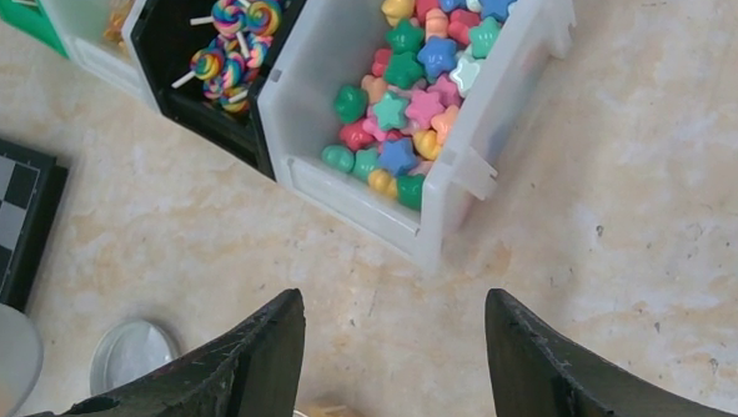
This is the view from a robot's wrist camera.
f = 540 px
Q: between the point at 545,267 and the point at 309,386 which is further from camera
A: point at 309,386
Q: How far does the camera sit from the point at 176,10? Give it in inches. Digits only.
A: 14.5
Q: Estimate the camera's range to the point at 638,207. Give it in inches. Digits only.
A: 10.8
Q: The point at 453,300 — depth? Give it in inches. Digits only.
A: 12.3
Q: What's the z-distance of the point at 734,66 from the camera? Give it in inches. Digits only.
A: 10.4
